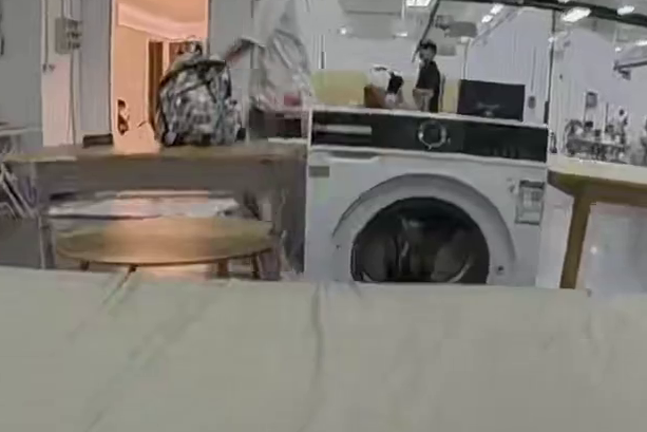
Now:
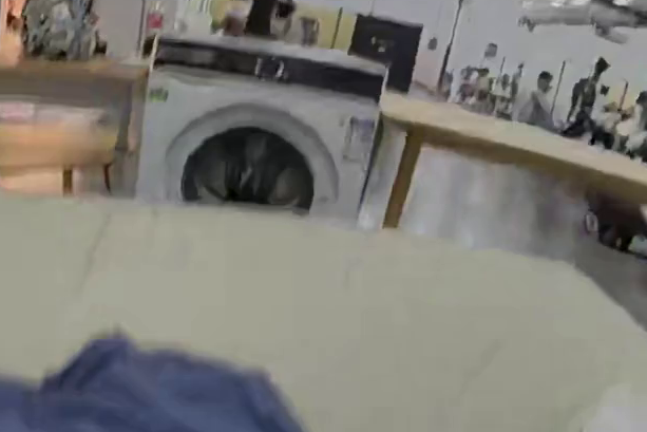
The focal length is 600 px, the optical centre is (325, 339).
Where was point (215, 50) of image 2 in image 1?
[375, 120]
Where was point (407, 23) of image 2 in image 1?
[510, 84]
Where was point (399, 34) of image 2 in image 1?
[504, 95]
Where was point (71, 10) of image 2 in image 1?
[210, 93]
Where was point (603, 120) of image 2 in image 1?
out of view
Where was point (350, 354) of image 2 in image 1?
out of view
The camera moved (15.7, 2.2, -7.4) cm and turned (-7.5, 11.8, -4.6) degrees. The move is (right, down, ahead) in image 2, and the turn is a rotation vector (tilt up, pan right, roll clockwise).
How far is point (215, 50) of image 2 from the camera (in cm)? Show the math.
Same point in image 1: (375, 120)
Lens distortion: too large to triangulate
Depth ≈ 134.6 cm
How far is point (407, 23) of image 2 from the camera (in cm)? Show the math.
Same point in image 1: (510, 84)
Lens distortion: too large to triangulate
Depth ≈ 717.4 cm
